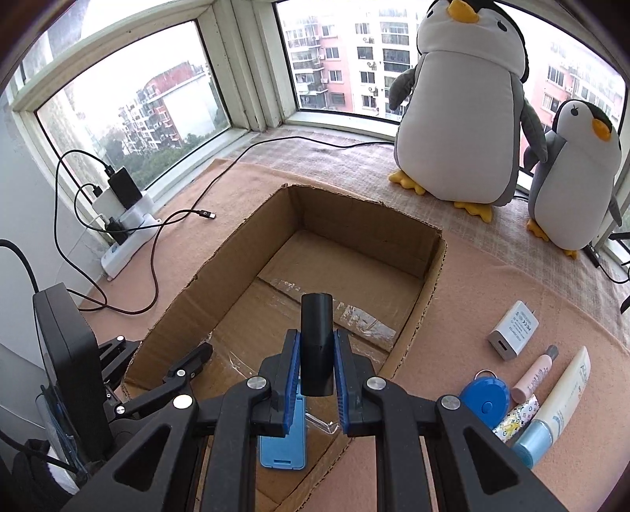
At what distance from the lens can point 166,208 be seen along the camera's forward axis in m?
0.374

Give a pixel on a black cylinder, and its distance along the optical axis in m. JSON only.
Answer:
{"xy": [317, 347], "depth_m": 0.115}

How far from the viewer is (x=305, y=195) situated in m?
0.239

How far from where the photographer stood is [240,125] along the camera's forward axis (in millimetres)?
473

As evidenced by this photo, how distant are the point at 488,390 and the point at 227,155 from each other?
553mm

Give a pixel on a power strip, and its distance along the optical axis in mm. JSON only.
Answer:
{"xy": [119, 256], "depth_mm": 299}

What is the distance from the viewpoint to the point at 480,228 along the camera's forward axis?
0.827 ft

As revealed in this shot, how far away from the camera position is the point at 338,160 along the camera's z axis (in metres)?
0.367

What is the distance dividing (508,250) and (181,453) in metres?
0.337

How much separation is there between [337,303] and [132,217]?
0.342m

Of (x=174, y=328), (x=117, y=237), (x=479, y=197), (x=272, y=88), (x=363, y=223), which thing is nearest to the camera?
(x=174, y=328)

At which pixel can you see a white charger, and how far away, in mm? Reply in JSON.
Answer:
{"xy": [514, 329], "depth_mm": 159}

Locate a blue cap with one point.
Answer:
(533, 444)

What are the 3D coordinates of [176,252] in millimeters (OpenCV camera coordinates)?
(-198, -31, 304)

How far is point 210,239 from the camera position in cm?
30.5

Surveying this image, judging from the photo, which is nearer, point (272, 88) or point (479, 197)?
point (479, 197)

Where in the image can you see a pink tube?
[533, 373]

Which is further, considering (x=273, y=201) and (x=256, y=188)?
(x=256, y=188)

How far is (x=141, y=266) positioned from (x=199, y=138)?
0.312 meters

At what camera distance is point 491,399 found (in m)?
0.136

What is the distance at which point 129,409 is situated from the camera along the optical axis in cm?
11.3

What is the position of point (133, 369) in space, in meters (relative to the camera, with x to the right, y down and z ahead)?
(-0.157, 0.082, 0.153)

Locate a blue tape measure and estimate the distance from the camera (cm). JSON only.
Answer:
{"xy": [484, 398], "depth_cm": 13.8}
